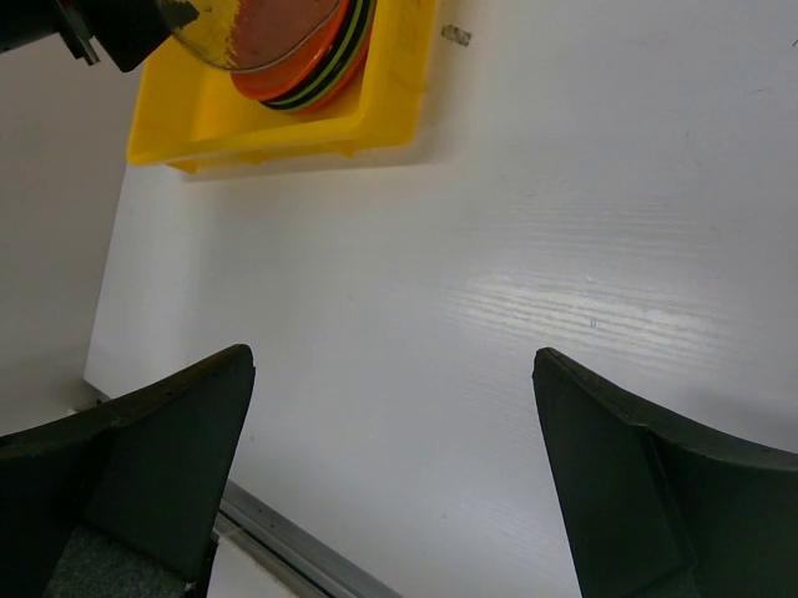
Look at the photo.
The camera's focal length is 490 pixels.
- Does the orange plate located at <267, 84> lie left or right of the jaws?
- Left.
- Is the gripper going to be short of the orange plate located at <267, 84> even after moving 0.2m in the direction it points?
- Yep.
